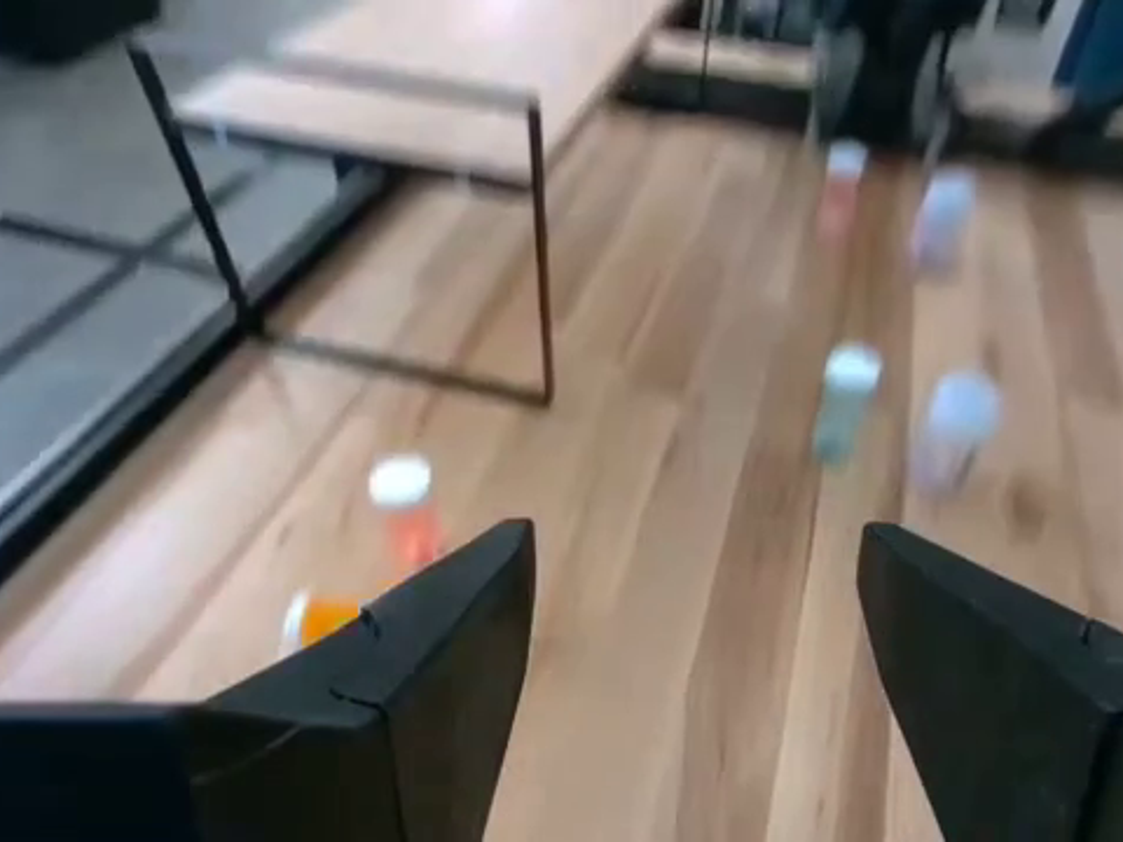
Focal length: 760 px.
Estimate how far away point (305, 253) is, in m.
0.510
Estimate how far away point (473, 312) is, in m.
0.497
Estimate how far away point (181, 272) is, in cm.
186.2
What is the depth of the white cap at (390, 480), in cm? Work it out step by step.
True size ≈ 2.4 cm
Edges: (370, 480), (429, 480)
Size in the image = 429 - 370 = 59 px
Distance = focal length * true size / size in the image = 760 * 2.4 / 59 = 30.9 cm
